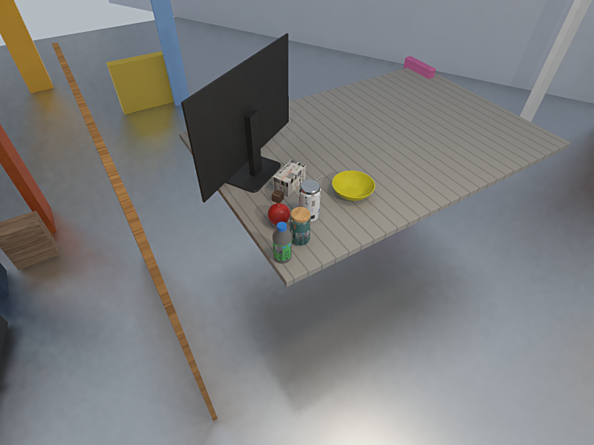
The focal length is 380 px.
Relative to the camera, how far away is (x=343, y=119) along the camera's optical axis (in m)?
1.915

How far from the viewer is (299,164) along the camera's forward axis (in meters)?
1.534

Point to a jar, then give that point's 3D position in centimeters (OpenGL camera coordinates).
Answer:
[310,197], at (4.7, 8.5, -131.6)

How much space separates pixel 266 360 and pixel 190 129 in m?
1.101

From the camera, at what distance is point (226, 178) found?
4.681ft

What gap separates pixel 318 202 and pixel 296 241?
162mm

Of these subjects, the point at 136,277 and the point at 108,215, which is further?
the point at 108,215

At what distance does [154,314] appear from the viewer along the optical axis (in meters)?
1.910

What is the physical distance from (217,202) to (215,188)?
3.695 ft

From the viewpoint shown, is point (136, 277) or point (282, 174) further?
point (136, 277)

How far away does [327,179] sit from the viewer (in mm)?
1584

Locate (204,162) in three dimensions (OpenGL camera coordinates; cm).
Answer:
(-30.6, 19.8, -127.3)

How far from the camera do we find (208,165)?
4.256 feet

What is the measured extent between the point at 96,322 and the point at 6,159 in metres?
0.925

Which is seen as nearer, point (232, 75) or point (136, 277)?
point (232, 75)

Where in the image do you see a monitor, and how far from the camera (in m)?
(239, 121), 1.375 m

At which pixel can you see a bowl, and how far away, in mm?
[353, 185], 1549 mm

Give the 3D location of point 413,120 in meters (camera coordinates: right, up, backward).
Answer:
(0.579, 0.509, -1.918)

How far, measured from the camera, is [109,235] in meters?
2.277

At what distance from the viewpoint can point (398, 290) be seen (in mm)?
2028
